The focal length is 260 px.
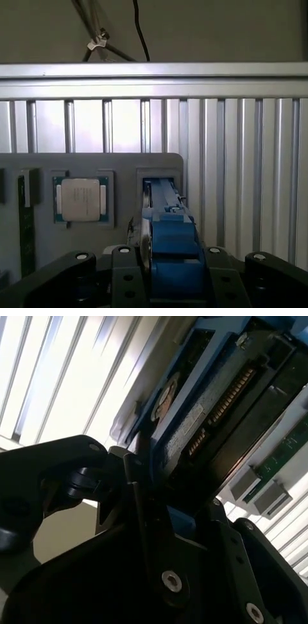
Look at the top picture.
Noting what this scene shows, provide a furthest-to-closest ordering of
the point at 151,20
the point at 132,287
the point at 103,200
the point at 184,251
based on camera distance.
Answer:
the point at 151,20 > the point at 103,200 > the point at 184,251 > the point at 132,287

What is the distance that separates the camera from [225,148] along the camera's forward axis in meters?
0.28

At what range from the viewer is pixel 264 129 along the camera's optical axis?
0.928 ft

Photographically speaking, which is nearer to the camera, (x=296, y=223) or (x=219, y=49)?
(x=296, y=223)

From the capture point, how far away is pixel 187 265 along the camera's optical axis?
0.10m

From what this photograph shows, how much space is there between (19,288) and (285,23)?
138.3cm

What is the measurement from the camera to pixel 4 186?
249 mm

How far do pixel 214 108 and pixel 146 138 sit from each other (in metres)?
0.08

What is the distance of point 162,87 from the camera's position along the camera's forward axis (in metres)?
0.27

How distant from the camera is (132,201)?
26.2 cm

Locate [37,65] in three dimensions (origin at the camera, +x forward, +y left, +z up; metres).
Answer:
(0.260, 0.122, 0.092)

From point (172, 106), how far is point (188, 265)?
196 mm

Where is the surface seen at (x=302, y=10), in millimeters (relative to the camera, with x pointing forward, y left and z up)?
(1152, -656, 634)

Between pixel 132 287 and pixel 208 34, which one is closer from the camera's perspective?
pixel 132 287

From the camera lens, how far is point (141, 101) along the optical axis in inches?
10.72

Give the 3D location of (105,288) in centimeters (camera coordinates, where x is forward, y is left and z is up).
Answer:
(10.1, 2.0, -5.5)

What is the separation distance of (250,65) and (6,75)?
10.24 inches

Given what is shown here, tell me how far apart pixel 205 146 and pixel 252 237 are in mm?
113

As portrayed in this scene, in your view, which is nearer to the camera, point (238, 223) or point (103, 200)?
point (103, 200)

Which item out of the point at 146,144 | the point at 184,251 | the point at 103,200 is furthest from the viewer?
the point at 146,144

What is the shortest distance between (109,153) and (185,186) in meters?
0.09

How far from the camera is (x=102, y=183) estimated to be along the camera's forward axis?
25.4 cm

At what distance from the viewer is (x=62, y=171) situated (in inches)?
9.96
